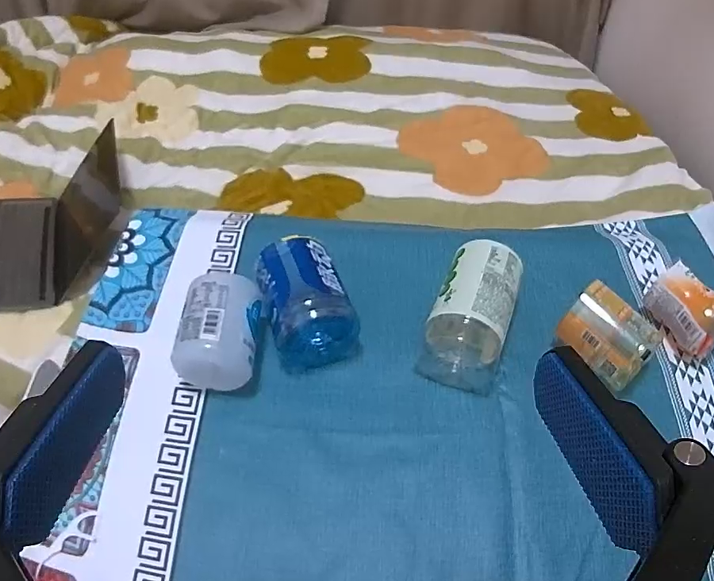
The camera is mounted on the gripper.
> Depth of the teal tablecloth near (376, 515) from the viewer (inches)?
Its depth is about 12.3 in.
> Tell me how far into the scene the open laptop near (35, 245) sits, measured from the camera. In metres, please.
About 0.700 m from the camera.
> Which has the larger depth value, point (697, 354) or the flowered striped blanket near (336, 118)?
The flowered striped blanket near (336, 118) is the more distant one.
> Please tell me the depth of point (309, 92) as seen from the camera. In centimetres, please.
Approximately 97.9 cm.
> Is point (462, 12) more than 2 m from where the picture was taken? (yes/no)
no
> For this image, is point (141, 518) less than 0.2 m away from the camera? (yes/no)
no
